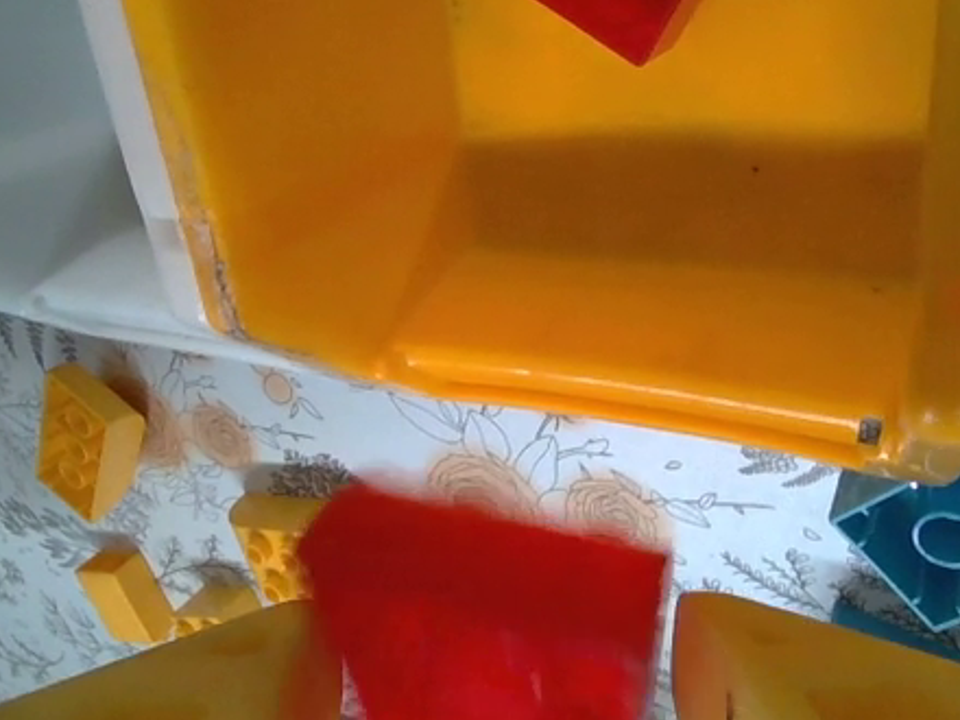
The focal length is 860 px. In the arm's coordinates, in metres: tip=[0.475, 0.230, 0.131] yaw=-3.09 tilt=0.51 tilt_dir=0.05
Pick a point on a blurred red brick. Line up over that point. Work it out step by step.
Blurred red brick: pixel (489, 649)
Where the gripper would land: (505, 633)
Offset right in the image ≈ -0.001 m
Offset up in the image ≈ -0.001 m
Image right, in the arm's axes = (cos(yaw), sin(yaw)) = (cos(-3.09), sin(-3.09)) = (-0.999, -0.052)
Image up, in the arm's axes = (-sin(yaw), cos(yaw)) = (0.052, -0.999)
Move = offset right × image right + offset up × image up = -0.001 × (-0.999, -0.052) + (-0.001) × (0.052, -0.999) = (0.001, 0.001) m
New position = tip + move = (0.475, 0.230) + (0.001, 0.001) = (0.476, 0.231) m
Length of the move = √(0.001² + 0.001²) = 0.001 m
Lined up already (within 0.02 m)? 0.001 < 0.02, so yes
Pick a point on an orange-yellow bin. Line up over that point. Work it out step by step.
Orange-yellow bin: pixel (710, 286)
Where the gripper would land: (505, 633)
Offset right in the image ≈ -0.006 m (measured in the arm's xy plane; from this camera angle, the point appears right of the landing spot)
Offset up in the image ≈ 0.001 m
Image right, in the arm's axes = (cos(yaw), sin(yaw)) = (cos(-3.09), sin(-3.09)) = (-0.999, -0.052)
Image up, in the arm's axes = (-sin(yaw), cos(yaw)) = (0.052, -0.999)
Move = offset right × image right + offset up × image up = -0.006 × (-0.999, -0.052) + 0.001 × (0.052, -0.999) = (0.006, -0.001) m
New position = tip + move = (0.475, 0.230) + (0.006, -0.001) = (0.481, 0.229) m
Length of the move = √(0.006² + (-0.001)²) = 0.006 m
Lined up already (within 0.02 m)? 0.006 < 0.02, so yes
